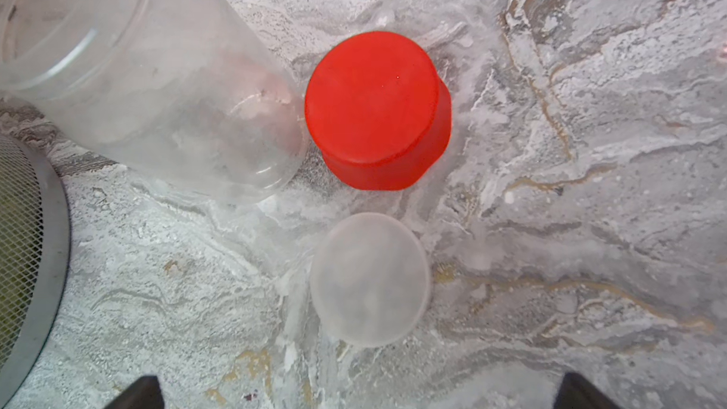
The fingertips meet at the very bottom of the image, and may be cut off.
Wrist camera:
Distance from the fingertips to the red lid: 12.0 cm.
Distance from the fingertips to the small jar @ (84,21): 11.4 cm.
